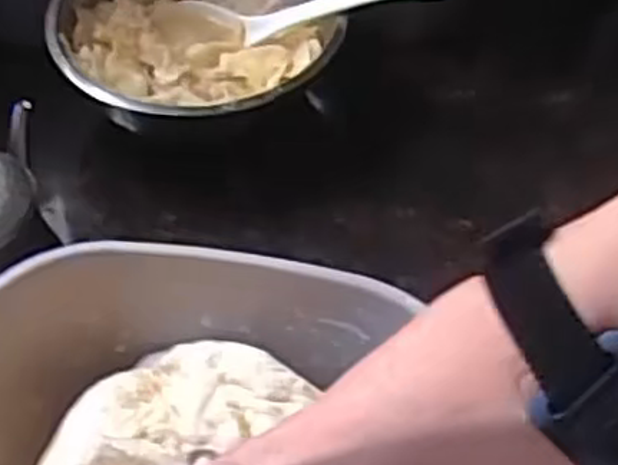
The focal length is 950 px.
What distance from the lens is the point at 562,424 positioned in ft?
0.89

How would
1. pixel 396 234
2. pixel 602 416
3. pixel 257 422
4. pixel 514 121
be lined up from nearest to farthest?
pixel 602 416 < pixel 257 422 < pixel 396 234 < pixel 514 121

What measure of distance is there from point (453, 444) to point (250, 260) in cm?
18.0

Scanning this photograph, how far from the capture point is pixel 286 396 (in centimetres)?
43.0

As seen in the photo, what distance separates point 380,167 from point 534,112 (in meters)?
0.12

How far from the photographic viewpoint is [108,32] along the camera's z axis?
638 mm

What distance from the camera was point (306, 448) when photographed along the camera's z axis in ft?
1.01

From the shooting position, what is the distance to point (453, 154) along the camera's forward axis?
0.63 m

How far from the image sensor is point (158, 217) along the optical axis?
59.9 cm

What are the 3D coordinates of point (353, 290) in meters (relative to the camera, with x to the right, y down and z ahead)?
(0.020, 0.027, 0.444)

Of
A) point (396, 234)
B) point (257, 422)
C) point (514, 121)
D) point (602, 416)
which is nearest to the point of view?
point (602, 416)

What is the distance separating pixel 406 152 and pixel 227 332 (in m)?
0.21

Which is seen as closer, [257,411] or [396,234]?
[257,411]

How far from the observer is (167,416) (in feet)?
1.37

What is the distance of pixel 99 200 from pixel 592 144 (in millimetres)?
318

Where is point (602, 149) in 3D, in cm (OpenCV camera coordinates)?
(18.4, -5.1, 64.0)

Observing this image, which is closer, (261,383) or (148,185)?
(261,383)

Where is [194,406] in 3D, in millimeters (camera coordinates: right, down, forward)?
(-53, 80, 429)

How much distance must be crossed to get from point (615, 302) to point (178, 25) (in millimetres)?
477

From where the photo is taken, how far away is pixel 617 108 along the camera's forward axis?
673 mm

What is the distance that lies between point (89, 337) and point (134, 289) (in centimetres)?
4.1

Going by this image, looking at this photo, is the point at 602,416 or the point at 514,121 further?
the point at 514,121

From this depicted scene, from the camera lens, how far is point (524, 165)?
631mm
